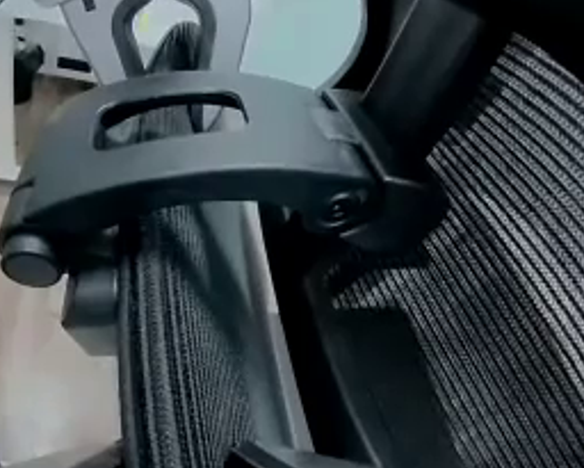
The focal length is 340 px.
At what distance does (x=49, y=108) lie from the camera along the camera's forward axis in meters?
1.321

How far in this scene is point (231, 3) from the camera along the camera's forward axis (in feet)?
0.553

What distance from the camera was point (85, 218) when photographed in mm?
105

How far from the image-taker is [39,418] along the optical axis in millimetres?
605

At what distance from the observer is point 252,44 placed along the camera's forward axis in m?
1.844

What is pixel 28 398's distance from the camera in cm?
61.5

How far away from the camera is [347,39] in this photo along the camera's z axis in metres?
1.992

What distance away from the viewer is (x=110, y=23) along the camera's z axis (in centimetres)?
15.7
